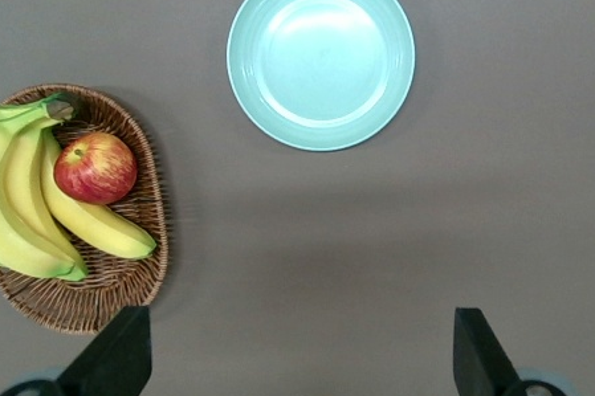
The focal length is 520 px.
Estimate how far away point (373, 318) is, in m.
0.589
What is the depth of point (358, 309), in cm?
58.9
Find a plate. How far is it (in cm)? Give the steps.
Location: (320, 45)
Edges: (227, 56), (414, 56)
Span in the image = 414 - 227 = 187 px
Physical span ≈ 19.7 cm
Distance from the camera = focal length * physical span / span in the image = 520 * 19.7 / 187 = 54.8 cm
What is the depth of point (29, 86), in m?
0.577
